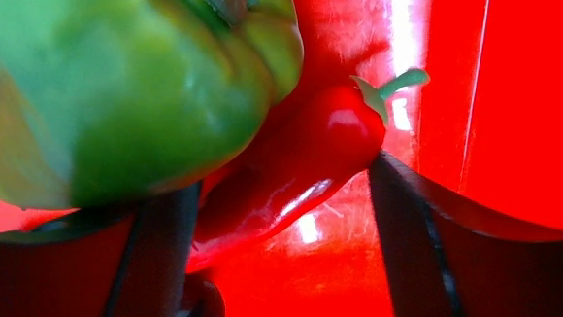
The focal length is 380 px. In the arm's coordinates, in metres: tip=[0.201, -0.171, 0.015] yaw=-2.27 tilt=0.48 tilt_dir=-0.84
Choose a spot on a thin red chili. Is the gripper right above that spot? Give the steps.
Thin red chili: at (296, 159)
Spot straight below the gripper: (281, 149)
Gap right in the image ≈ 0.004 m
Gap up in the image ≈ 0.010 m (measured in the arm's xy plane; from this camera angle, the point appears below the landing spot)
Image right, in the arm's axes = (cos(yaw), sin(yaw)) = (cos(-2.27), sin(-2.27)) = (-0.644, -0.765)
Image up, in the arm's axes = (-sin(yaw), cos(yaw)) = (0.765, -0.644)
Move = gap right * image right + gap up * image up = 0.004 * (-0.644, -0.765) + 0.010 * (0.765, -0.644) = (0.005, -0.010) m
Target = tip + move = (0.201, -0.171) + (0.005, -0.010) = (0.206, -0.181) m
Distance to move = sqrt(0.005^2 + (-0.010)^2) = 0.011 m
Lined up (within 0.02 m)? 0.011 < 0.02, so yes
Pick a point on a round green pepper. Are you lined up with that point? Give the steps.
Round green pepper: at (121, 48)
Spot straight below the gripper: (281, 149)
Gap right in the image ≈ -0.032 m
Gap up in the image ≈ 0.058 m
Image right, in the arm's axes = (cos(yaw), sin(yaw)) = (cos(-2.27), sin(-2.27)) = (-0.644, -0.765)
Image up, in the arm's axes = (-sin(yaw), cos(yaw)) = (0.765, -0.644)
Move = gap right * image right + gap up * image up = -0.032 * (-0.644, -0.765) + 0.058 * (0.765, -0.644) = (0.065, -0.013) m
Target = tip + move = (0.201, -0.171) + (0.065, -0.013) = (0.266, -0.184) m
Distance to move = sqrt(0.065^2 + (-0.013)^2) = 0.066 m
Lined up (within 0.02 m)? 0.066 >= 0.02, so no
